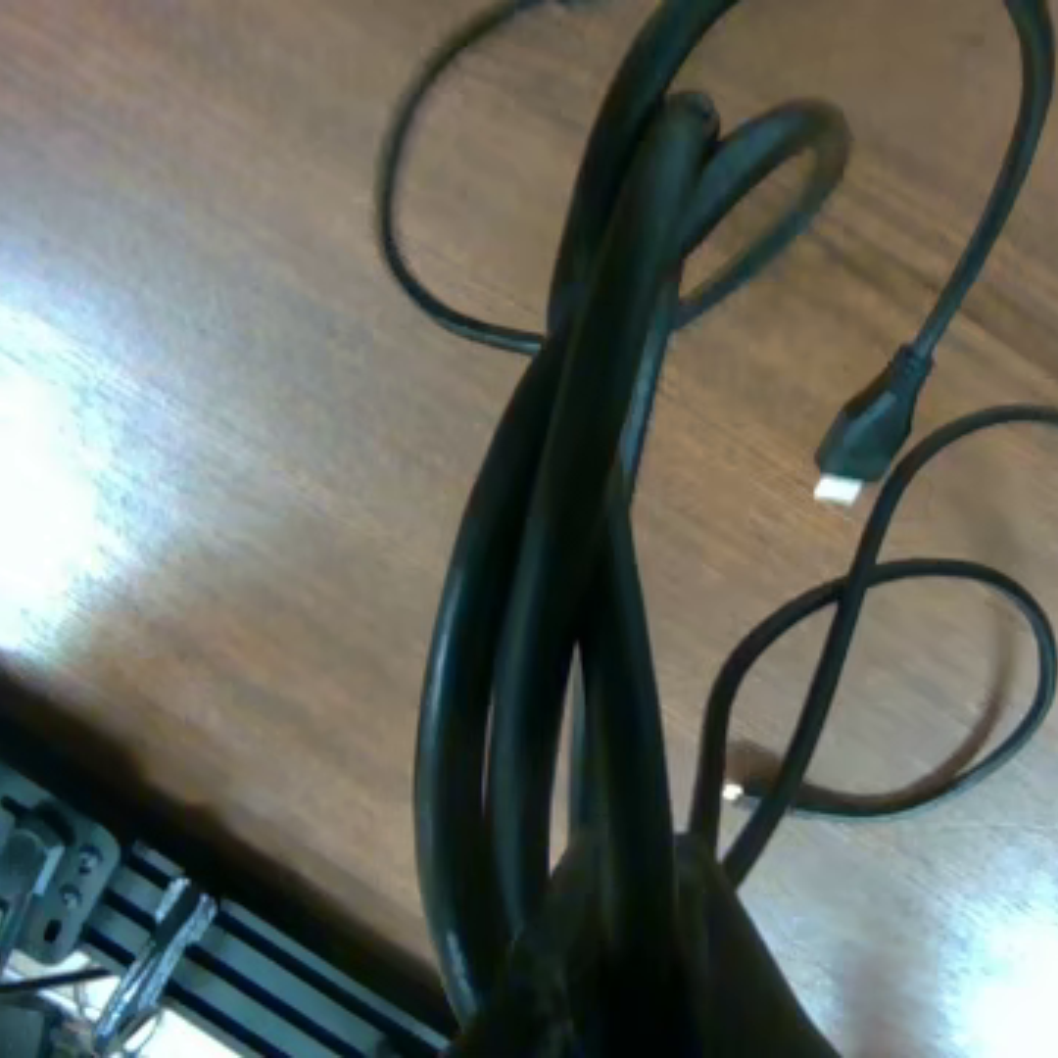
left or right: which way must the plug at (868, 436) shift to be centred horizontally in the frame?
left
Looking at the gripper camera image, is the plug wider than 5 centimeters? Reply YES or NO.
NO
